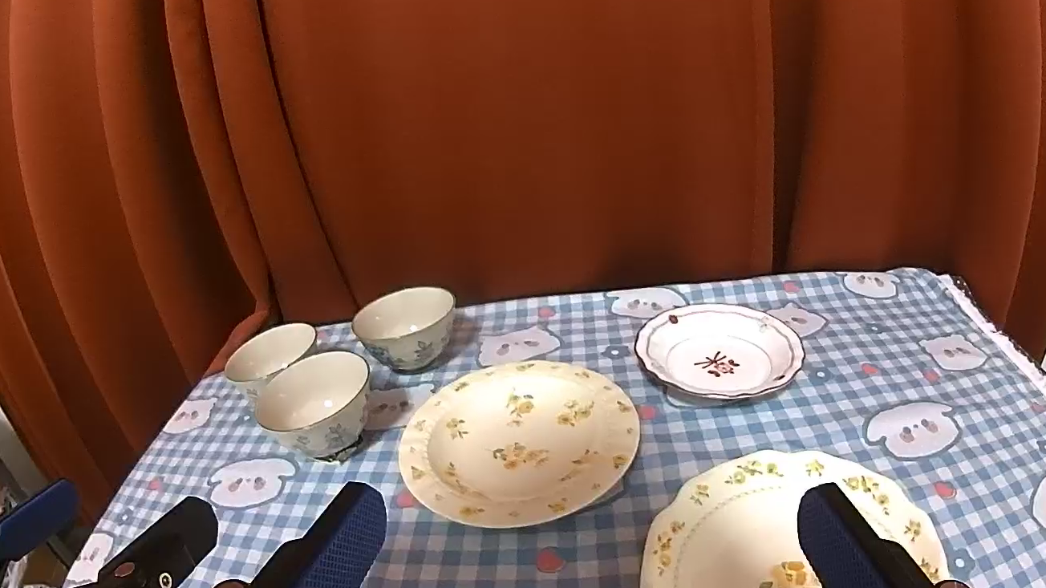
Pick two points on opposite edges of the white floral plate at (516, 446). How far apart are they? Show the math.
Actual size: about 20.3 cm
Opposite edges: (399, 458), (639, 431)
Size in the image = sqrt((639 - 399)^2 + (458 - 431)^2) = 242 px
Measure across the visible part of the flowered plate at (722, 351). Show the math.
Actual size: about 17.4 cm
Opposite edges: (636, 342), (803, 361)
Size in the image = sqrt((803 - 636)^2 + (361 - 342)^2) = 168 px
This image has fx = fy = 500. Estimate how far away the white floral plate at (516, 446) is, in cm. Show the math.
Depth = focal length * actual size / size in the image = 500 * 20.3 / 242 = 41.9 cm
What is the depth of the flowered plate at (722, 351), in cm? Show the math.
Depth = focal length * actual size / size in the image = 500 * 17.4 / 168 = 51.8 cm
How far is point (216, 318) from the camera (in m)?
0.633
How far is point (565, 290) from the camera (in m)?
0.684
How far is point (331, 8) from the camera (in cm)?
42.2
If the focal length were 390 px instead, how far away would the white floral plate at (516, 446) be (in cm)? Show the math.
Depth = focal length * actual size / size in the image = 390 * 20.3 / 242 = 32.7 cm
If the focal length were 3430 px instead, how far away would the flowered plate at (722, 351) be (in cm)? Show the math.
Depth = focal length * actual size / size in the image = 3430 * 17.4 / 168 = 355.2 cm
